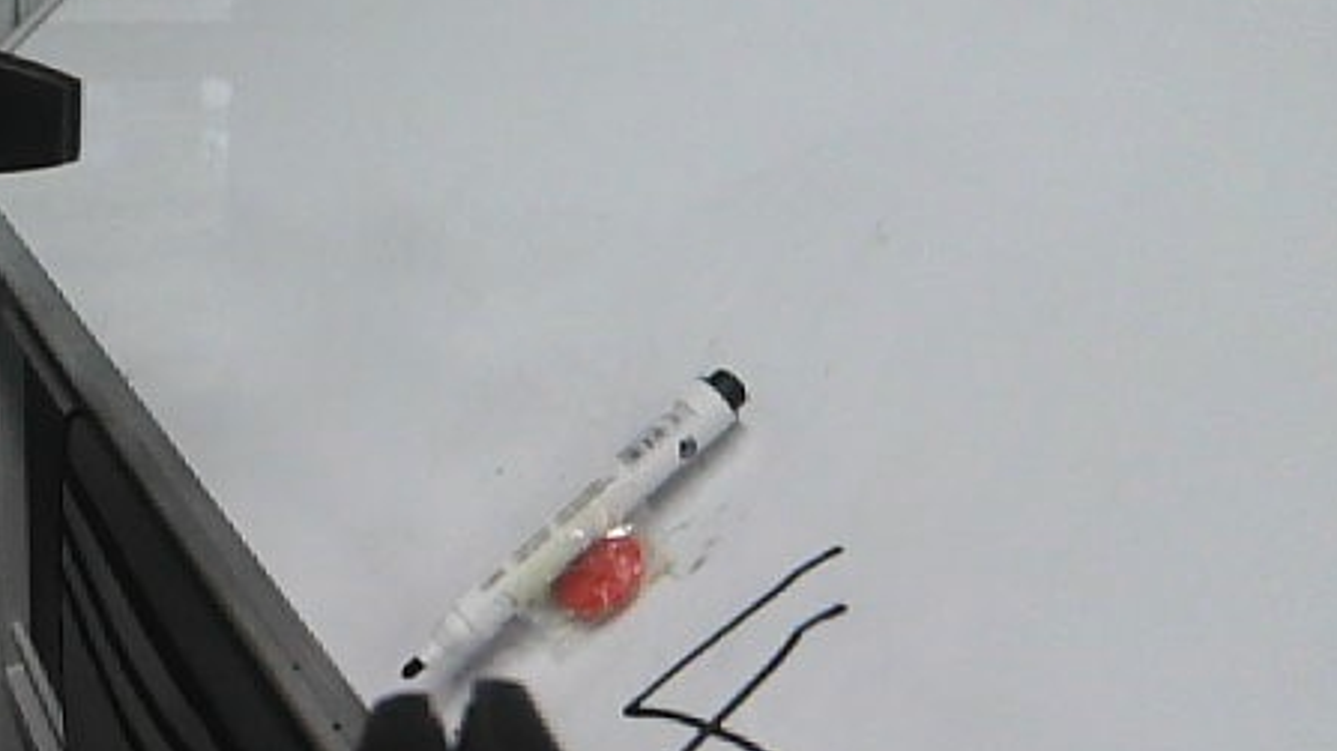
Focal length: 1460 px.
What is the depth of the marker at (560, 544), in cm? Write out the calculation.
Physical size ≈ 12.5 cm
Edges: (423, 671), (738, 381)
Size in pixels = √((738 - 423)² + (671 - 381)²) = 428 px
Depth = focal length × physical size / size in pixels = 1460 × 12.5 / 428 = 42.6 cm
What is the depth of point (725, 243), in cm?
47.9
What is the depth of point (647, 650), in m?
0.408
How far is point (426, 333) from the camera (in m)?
0.543
